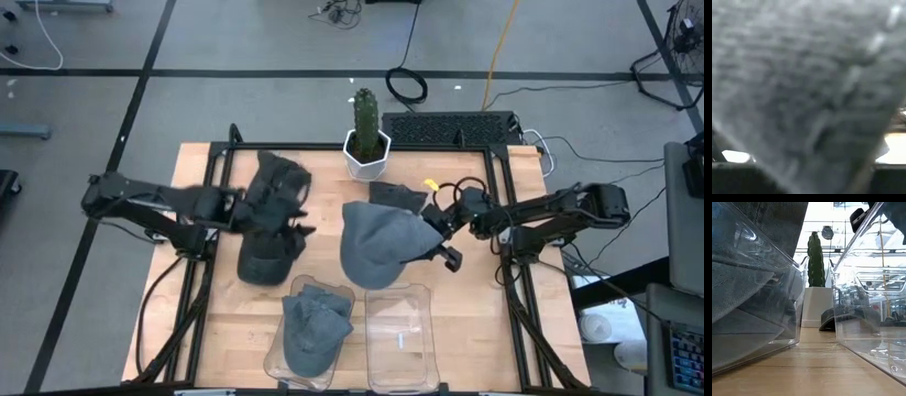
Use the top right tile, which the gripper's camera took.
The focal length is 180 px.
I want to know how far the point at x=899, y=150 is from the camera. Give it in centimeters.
52.5 cm

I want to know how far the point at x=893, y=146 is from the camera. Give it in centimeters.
54.6 cm

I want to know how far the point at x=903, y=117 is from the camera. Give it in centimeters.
60.3 cm

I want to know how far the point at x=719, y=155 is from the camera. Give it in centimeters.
73.1 cm

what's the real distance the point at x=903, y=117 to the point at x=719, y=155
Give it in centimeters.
74.6 cm

